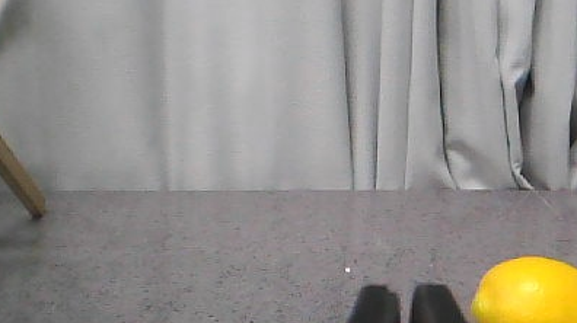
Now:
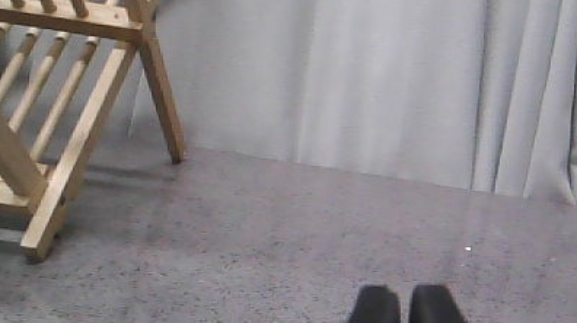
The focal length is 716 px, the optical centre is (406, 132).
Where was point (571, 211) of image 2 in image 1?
[451, 197]
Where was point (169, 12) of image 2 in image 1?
[1, 56]
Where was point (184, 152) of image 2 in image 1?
[45, 203]
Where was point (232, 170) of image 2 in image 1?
[99, 217]
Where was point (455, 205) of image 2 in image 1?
[336, 215]
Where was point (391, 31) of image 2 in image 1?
[247, 44]
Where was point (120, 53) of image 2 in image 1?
out of view
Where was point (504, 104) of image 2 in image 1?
[373, 102]
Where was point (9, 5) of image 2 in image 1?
out of view
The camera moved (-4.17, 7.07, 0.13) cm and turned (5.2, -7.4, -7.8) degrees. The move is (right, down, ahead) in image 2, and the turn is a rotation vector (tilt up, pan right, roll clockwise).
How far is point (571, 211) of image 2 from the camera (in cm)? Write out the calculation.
Same point in image 1: (451, 197)
Lens distortion: small
Without the rotation = (451, 197) rotated by (-5.2, 7.4, 7.8) degrees = (532, 277)
Parallax in y = 277 − 211 = 66 px
Pixels from centre = 277 − 132 = 145 px
Depth = (focal length × move down − pixels from centre × move ahead) / parallax = (716 × 7.07 − 145 × 0.13) / 66 = (5062.12 − 18.85) / 66 = 5043.27 / 66 = 76.4 cm
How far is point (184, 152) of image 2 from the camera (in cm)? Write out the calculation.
Same point in image 1: (45, 203)
Lens distortion: small
Without the rotation = (45, 203) rotated by (-5.2, 7.4, 7.8) degrees = (141, 222)
Parallax in y = 222 − 152 = 70 px
Pixels from centre = 222 − 132 = 90 px
Depth = (focal length × move down − pixels from centre × move ahead) / parallax = (716 × 7.07 − 90 × 0.13) / 70 = (5062.12 − 11.7) / 70 = 5050.42 / 70 = 72.1 cm
